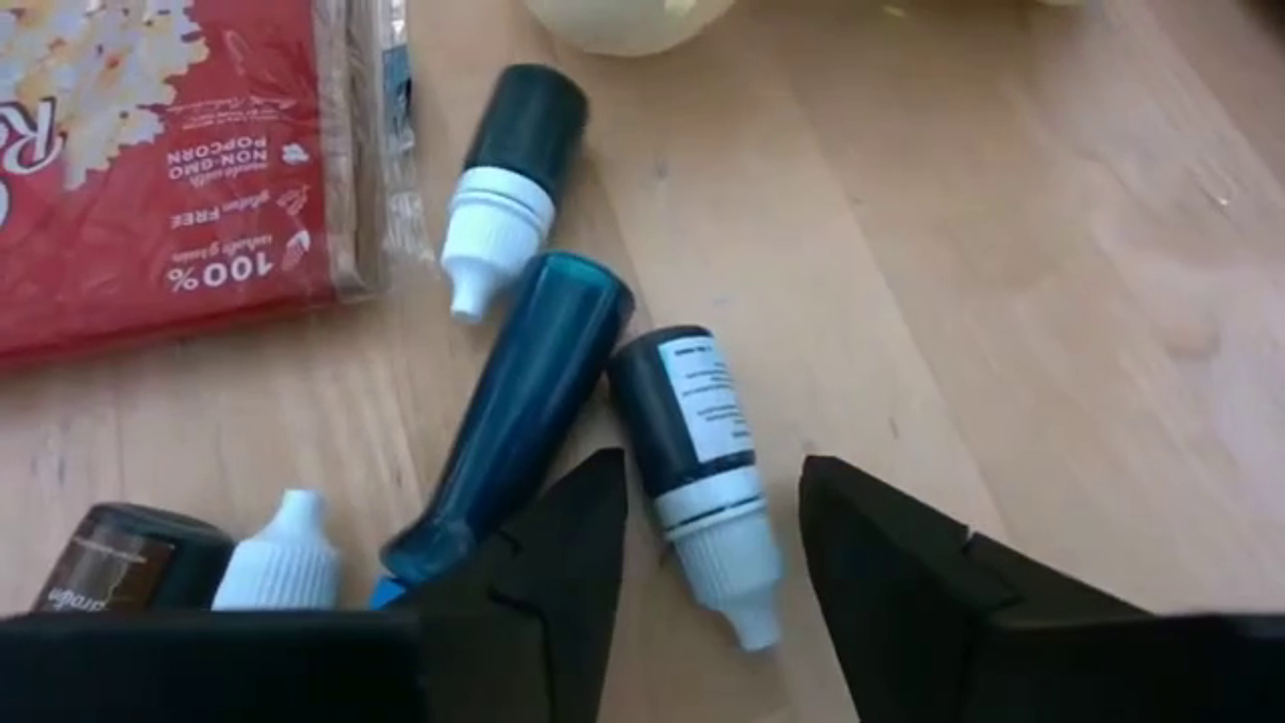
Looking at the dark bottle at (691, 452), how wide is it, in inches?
0.7 inches

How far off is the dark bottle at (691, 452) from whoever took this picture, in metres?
0.097 metres

